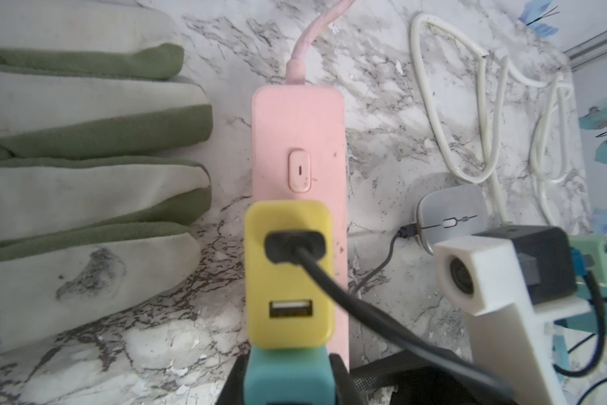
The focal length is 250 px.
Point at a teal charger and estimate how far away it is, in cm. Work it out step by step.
Location: (289, 375)
Endpoints: (243, 393), (335, 393)
Size in pixels = 335 - 243 = 92 px
Actual size ~ 2.5 cm
Distance = focal length * actual size / size in pixels = 250 * 2.5 / 92 = 6.8 cm
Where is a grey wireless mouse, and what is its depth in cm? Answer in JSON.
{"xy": [452, 217], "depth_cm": 22.0}
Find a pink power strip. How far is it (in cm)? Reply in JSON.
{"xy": [298, 133], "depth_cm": 11.0}
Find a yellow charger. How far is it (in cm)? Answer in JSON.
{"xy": [289, 275], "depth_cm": 6.9}
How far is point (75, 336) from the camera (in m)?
0.111
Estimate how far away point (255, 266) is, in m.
0.069
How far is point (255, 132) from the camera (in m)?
0.108
